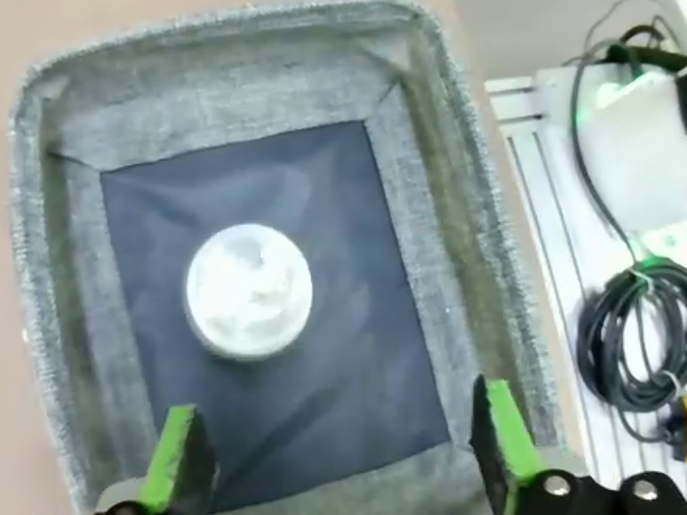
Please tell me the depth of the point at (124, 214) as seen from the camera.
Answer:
11.9 inches.
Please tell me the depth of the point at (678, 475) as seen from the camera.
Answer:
20.0 inches.
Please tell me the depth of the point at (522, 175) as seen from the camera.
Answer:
21.0 inches.
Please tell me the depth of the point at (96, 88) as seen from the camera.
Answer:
10.8 inches.
